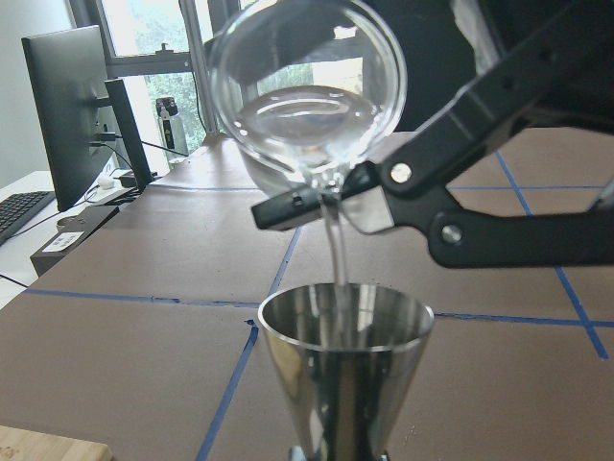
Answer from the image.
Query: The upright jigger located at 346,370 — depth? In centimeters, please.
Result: 15.0
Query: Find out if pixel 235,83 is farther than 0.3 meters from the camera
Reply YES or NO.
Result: NO
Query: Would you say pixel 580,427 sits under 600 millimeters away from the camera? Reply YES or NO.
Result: YES
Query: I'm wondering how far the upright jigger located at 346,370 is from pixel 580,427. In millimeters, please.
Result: 379
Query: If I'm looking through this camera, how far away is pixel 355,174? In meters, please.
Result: 0.132
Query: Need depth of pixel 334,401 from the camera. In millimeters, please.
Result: 156
